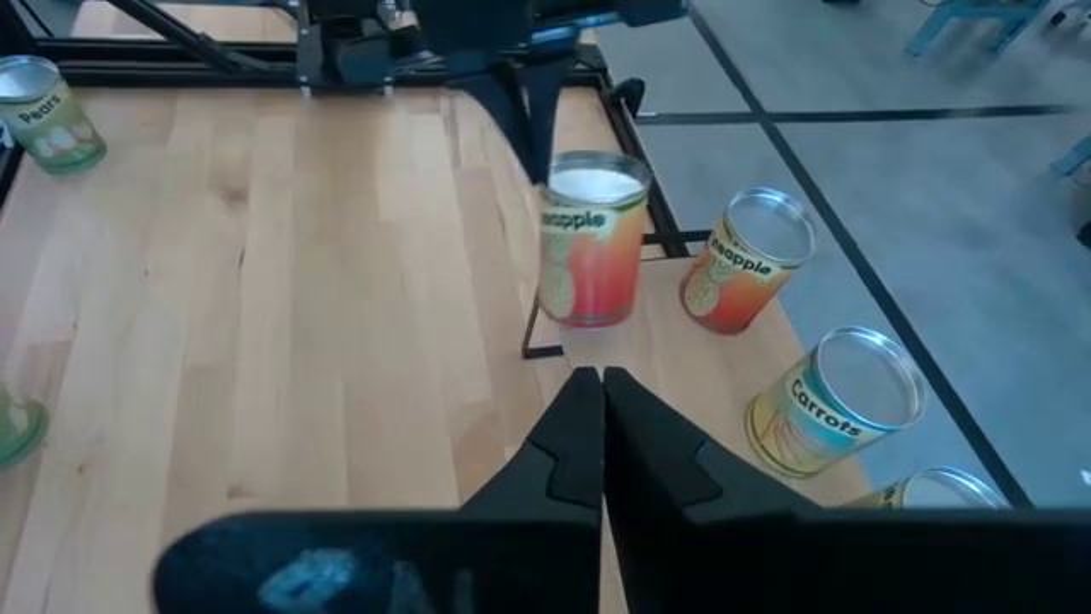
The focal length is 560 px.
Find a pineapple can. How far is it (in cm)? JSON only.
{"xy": [600, 179], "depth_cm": 33.3}
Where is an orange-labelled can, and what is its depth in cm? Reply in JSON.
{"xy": [759, 246], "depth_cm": 37.7}
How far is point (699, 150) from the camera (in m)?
2.123
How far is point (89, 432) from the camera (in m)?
0.468
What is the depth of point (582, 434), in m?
0.076
